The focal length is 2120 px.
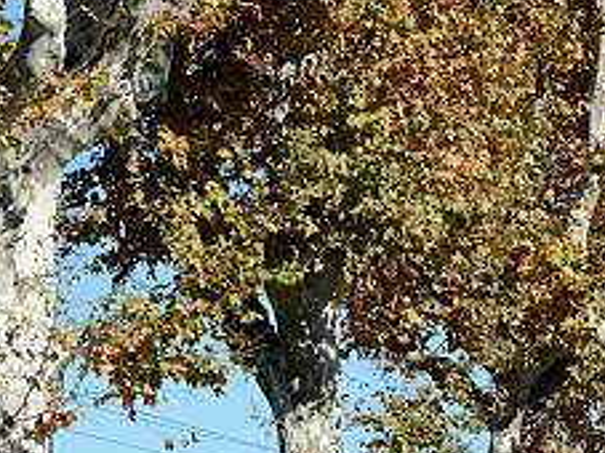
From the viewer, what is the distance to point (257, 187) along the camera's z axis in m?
19.9

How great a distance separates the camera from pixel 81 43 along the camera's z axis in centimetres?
1844

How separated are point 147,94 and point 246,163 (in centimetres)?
173

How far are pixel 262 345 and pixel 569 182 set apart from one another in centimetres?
635

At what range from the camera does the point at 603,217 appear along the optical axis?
95.3ft

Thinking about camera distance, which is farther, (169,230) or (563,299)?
(563,299)

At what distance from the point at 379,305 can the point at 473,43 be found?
326 cm

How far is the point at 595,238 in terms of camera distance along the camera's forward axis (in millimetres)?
26699

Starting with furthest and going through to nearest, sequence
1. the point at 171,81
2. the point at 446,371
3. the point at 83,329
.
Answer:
1. the point at 446,371
2. the point at 171,81
3. the point at 83,329

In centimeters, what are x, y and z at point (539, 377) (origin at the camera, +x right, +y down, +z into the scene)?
(301, 191, 2680)

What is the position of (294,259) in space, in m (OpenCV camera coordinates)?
(-0.08, 0.33, 20.94)

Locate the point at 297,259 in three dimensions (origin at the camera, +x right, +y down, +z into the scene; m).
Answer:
(-0.05, 0.33, 21.05)

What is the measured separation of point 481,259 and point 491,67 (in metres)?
2.30

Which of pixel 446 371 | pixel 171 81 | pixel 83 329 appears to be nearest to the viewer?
pixel 83 329

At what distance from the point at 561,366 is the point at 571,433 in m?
1.64

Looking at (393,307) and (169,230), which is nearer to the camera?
(169,230)

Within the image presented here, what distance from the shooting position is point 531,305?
78.5ft

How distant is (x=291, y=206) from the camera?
1988 centimetres

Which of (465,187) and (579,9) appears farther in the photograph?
(579,9)

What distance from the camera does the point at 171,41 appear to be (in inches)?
732

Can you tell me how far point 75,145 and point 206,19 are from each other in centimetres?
152

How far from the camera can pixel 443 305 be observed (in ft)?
76.8

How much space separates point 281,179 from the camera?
65.4ft
